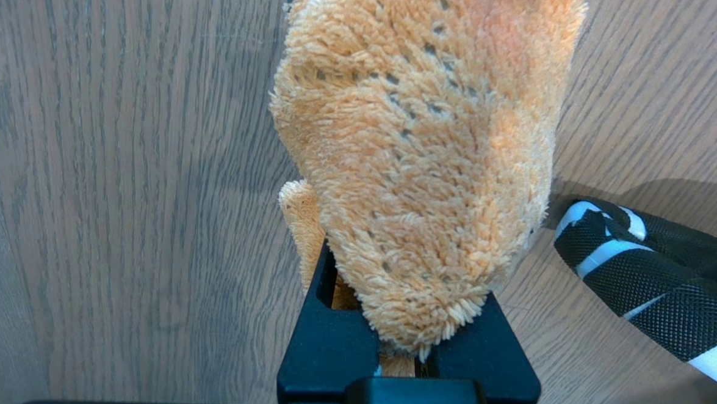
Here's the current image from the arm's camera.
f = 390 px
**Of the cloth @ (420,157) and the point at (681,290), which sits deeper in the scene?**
It's the point at (681,290).

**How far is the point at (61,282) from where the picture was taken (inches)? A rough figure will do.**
I'd estimate 12 inches.

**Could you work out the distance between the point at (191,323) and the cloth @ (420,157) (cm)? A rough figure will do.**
31 centimetres

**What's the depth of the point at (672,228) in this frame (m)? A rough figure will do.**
It's about 0.24 metres away.

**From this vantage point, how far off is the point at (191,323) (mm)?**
The camera is 320 millimetres from the point at (191,323).

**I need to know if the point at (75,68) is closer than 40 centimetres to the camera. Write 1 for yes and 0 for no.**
1

